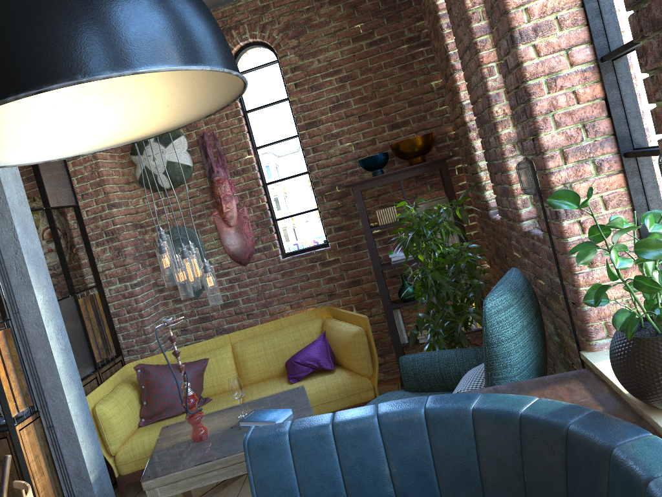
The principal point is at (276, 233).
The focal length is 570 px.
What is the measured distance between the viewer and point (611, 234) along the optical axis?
2044 millimetres

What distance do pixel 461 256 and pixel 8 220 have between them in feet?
9.17

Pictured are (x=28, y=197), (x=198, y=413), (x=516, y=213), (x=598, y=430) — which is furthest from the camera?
(x=28, y=197)

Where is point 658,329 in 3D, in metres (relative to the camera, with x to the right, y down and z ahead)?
(1.06, 0.27, 1.58)

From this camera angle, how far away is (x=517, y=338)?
2.20m

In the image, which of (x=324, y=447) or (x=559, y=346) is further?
(x=559, y=346)

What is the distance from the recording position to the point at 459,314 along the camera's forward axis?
362 centimetres

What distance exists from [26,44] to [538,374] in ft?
7.45

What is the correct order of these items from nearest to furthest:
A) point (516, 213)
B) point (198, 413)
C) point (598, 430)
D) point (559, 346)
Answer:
point (598, 430)
point (559, 346)
point (516, 213)
point (198, 413)

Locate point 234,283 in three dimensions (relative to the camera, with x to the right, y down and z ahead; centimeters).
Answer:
(-36, 41, 478)

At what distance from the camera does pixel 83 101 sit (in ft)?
3.87

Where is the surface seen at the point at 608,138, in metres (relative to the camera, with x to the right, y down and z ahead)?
(1.17, -0.34, 2.01)

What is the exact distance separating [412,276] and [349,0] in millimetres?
2344

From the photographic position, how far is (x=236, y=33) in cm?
457

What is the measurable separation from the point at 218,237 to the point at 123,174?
0.98 m

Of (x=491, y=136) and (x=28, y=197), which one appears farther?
(x=28, y=197)

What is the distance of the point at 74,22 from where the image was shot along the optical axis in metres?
0.71

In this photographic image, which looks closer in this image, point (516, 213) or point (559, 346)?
point (559, 346)

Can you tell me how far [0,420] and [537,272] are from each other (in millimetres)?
3603

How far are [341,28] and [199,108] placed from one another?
358cm

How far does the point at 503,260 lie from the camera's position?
3.54 m

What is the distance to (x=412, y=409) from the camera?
2047 mm

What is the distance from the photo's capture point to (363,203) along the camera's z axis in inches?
164
